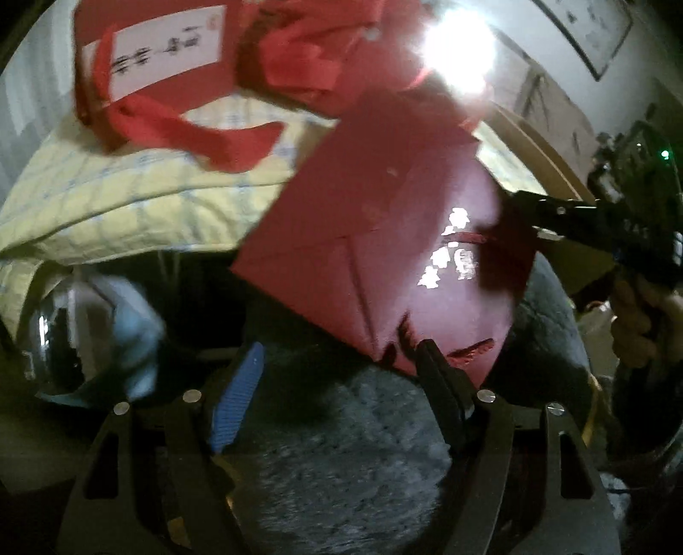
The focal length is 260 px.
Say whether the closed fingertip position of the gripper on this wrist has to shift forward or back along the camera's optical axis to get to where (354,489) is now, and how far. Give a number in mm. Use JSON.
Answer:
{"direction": "back", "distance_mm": 38}

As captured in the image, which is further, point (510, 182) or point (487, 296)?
point (510, 182)

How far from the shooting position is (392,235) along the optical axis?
0.131 m

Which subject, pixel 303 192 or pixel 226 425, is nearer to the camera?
pixel 226 425

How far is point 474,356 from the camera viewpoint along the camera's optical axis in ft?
0.456

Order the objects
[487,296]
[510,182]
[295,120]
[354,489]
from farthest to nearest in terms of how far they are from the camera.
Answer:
[510,182] → [295,120] → [487,296] → [354,489]

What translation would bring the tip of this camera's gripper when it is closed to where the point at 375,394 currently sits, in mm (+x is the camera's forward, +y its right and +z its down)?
(4, 21, 32)

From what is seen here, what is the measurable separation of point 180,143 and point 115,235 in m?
0.069

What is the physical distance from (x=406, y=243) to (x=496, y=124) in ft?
1.337

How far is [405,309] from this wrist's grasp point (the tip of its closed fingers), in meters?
0.038

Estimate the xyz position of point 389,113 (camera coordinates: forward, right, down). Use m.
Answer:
(0.146, 0.033, -0.104)

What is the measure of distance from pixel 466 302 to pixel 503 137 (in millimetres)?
381

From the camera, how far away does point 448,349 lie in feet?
0.449

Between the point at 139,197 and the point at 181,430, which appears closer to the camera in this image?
the point at 181,430

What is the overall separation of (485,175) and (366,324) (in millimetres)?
135

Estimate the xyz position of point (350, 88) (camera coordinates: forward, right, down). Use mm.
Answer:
(169, 9, -146)

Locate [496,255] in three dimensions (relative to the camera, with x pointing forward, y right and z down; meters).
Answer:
(0.152, 0.104, -0.012)

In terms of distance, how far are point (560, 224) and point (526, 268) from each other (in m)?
0.042

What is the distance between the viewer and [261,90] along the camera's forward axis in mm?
176

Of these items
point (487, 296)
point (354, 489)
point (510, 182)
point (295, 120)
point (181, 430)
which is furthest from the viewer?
point (510, 182)

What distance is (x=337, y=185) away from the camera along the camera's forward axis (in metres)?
0.137

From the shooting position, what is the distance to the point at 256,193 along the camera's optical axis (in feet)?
0.444

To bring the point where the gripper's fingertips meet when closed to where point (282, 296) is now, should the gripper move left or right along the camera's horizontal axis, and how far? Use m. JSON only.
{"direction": "left", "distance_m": 0.028}

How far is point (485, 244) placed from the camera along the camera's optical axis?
15.1cm

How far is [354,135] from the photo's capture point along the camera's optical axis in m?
0.145

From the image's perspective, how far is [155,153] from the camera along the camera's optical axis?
0.414 feet

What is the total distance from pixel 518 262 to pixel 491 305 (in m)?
0.041
